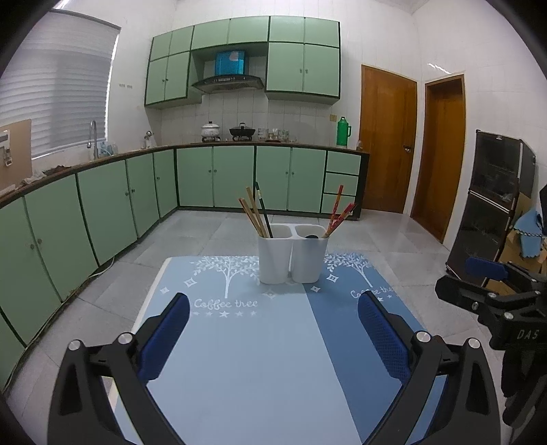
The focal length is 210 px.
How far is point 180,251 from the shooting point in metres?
1.530

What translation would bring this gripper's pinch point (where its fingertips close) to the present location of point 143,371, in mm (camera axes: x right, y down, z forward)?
(-52, 21, -72)

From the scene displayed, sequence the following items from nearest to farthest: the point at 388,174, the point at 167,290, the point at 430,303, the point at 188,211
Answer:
the point at 167,290 → the point at 430,303 → the point at 188,211 → the point at 388,174

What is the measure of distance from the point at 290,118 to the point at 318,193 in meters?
1.049

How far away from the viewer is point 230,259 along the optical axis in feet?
1.818

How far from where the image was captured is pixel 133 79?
5.069ft

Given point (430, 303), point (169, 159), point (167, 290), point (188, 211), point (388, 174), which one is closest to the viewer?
point (167, 290)

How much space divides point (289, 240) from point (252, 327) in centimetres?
18.6

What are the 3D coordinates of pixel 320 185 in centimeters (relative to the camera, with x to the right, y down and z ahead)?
(49.6, -50.0, 214.5)

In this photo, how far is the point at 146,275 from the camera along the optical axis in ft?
3.980

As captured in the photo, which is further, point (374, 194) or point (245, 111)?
point (374, 194)

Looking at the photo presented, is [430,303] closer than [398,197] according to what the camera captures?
Yes

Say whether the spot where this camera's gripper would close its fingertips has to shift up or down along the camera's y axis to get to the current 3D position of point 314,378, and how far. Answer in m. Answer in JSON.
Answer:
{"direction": "down", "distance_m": 0.190}

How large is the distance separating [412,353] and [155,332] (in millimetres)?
111

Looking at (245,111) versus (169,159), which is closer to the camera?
(169,159)

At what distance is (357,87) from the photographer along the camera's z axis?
206.1 centimetres

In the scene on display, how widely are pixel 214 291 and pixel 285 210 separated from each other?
1917 millimetres

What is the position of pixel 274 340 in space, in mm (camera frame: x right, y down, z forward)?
(2, 188, 332)

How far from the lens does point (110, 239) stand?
122.8 centimetres

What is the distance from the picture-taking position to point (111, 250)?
124.1 centimetres

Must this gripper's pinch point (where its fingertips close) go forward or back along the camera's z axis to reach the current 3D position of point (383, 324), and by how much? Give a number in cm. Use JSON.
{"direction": "back", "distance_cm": 4.7}

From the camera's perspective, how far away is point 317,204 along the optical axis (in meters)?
2.238

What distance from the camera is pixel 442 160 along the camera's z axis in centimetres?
190.4

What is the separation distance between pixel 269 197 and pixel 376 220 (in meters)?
1.337

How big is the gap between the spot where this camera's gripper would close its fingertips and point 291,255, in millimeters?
327

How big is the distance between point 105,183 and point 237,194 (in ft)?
4.613

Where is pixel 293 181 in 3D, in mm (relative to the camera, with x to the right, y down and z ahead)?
(205, -532, 2153)
